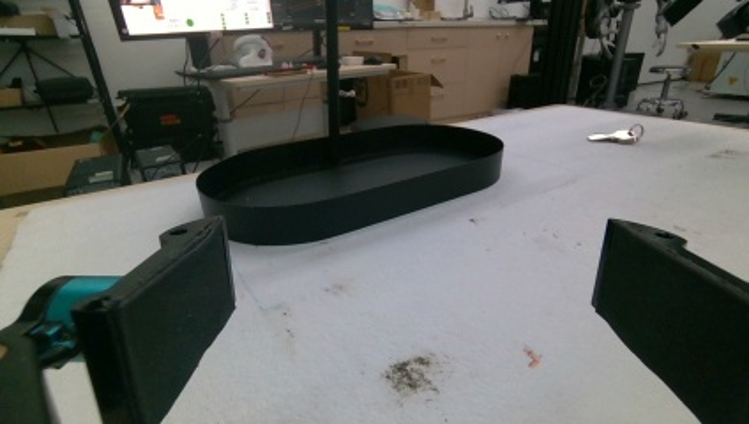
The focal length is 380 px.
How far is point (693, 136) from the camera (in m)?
0.50
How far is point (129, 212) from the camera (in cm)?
32.8
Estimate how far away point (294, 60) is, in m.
1.78
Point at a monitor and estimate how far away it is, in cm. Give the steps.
Pixel: (152, 20)
Opposite edges: (115, 20), (272, 20)
Apparent span = 272 − 115 = 157 px
Physical span ≈ 59.4 cm
Distance = focal length × physical span ÷ apparent span = 380 × 59.4 ÷ 157 = 143.8 cm
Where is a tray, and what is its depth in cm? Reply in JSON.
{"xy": [301, 191], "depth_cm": 35.6}
